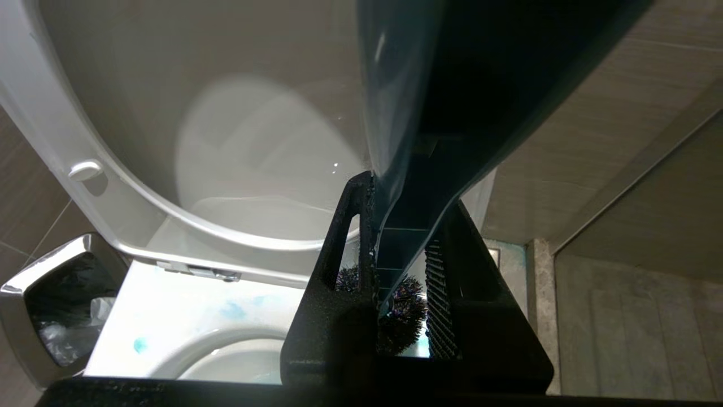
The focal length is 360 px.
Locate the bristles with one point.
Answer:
(404, 316)

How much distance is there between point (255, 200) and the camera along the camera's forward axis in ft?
1.143

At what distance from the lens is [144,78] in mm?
277

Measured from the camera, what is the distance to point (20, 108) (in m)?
0.270

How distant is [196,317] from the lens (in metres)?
0.420

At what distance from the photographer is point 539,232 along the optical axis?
33.28 inches

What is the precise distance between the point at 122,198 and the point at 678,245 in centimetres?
98.5

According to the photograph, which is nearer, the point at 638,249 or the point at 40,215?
the point at 40,215

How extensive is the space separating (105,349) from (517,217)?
0.766m

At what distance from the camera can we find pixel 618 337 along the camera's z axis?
2.615 ft

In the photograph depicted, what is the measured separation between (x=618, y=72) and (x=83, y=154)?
0.598 m

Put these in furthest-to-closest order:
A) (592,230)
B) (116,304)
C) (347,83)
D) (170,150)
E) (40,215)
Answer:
(592,230) > (40,215) > (116,304) > (170,150) > (347,83)

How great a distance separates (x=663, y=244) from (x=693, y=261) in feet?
0.339

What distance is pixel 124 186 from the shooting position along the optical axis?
318mm

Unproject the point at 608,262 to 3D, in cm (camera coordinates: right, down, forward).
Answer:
(60.7, 14.1, 87.0)

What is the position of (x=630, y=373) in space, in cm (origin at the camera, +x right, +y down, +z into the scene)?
(57.8, 36.2, 75.9)

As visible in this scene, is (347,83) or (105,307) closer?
(347,83)

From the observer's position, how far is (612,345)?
78.8cm
